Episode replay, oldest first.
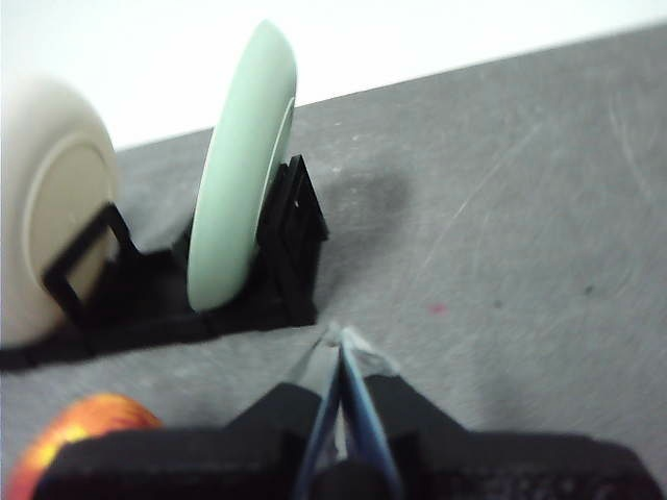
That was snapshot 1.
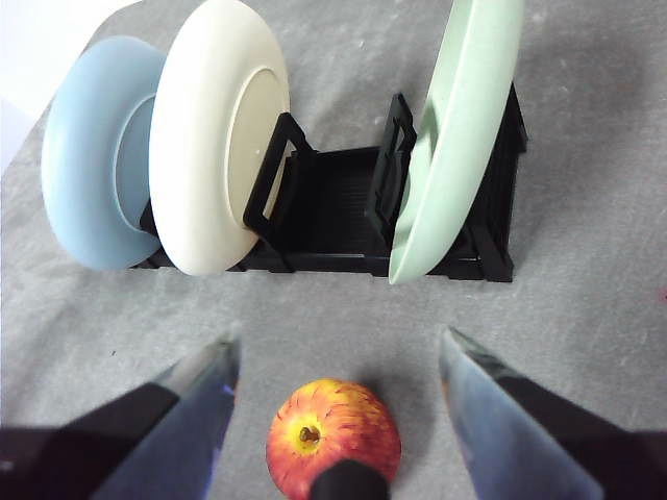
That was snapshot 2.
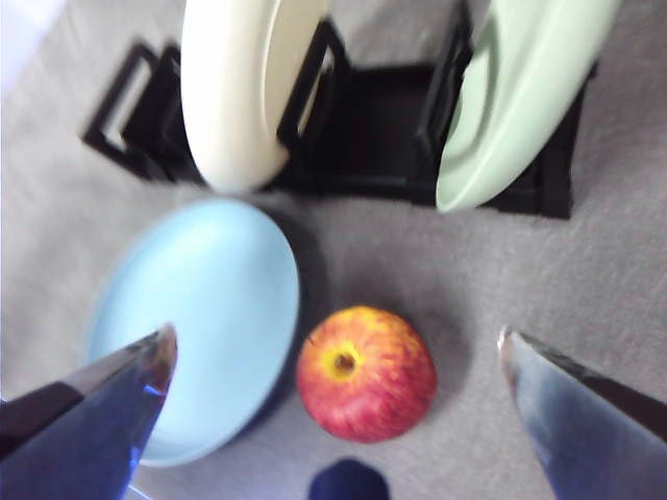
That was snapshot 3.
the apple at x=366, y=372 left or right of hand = Right.
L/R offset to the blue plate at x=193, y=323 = Left 0.117 meters.
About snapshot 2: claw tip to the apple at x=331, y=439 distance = 0.135 meters.
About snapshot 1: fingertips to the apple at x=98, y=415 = 0.151 meters.
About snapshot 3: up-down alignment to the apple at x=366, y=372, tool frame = Down 0.069 meters.
